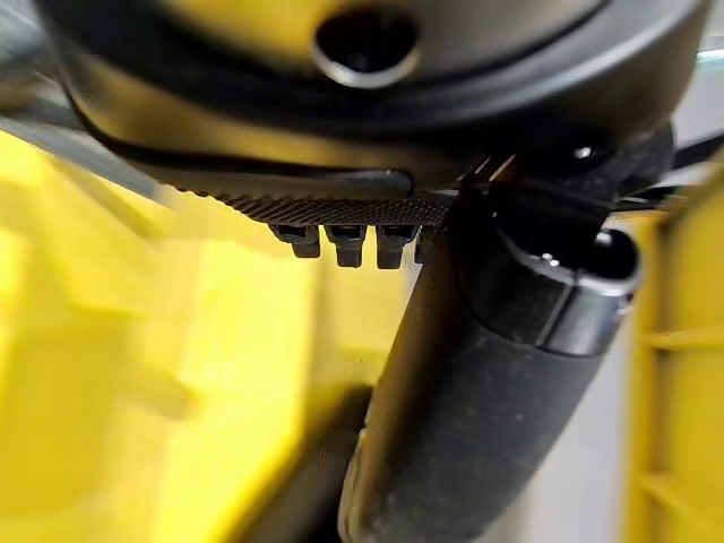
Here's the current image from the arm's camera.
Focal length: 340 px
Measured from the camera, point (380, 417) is 74 millimeters away.
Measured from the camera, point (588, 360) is 57 millimeters away.
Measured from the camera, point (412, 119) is 48 millimeters away.
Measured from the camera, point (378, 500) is 77 millimeters away.
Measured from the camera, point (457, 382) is 61 millimeters away.
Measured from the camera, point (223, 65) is 45 millimeters away.
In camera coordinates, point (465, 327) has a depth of 58 millimeters.
